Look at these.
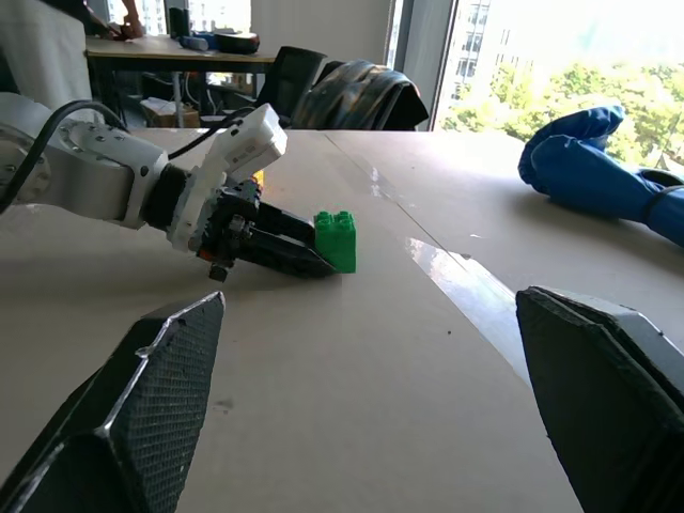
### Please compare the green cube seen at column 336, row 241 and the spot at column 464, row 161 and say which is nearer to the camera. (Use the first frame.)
The green cube seen at column 336, row 241.

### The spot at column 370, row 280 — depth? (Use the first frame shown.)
Approx. 35.3 cm.

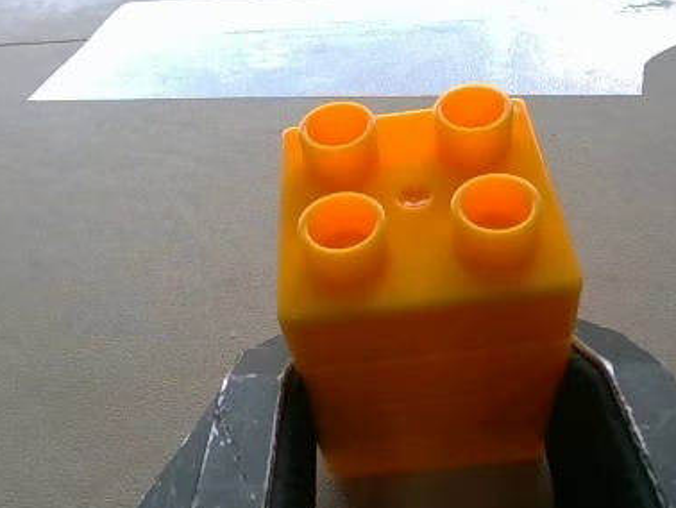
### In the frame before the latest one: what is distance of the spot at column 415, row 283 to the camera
Approx. 35.6 cm.

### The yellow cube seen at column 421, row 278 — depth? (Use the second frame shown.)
Approx. 7.2 cm.

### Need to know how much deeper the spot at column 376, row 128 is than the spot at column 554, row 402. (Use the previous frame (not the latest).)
Approx. 89.2 cm.

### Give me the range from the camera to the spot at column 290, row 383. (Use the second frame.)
Approx. 7.9 cm.

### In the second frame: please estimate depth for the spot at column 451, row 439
Approx. 8.6 cm.

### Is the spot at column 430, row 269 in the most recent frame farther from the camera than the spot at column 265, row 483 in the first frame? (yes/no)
No.

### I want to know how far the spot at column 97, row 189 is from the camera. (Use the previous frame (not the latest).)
Approx. 28.2 cm.

